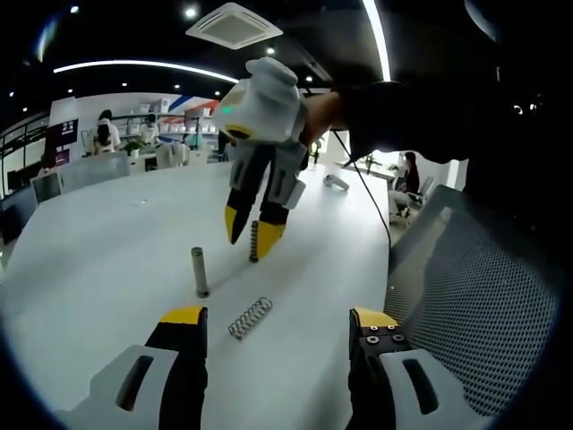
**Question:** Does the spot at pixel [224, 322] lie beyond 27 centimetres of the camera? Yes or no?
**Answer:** No.

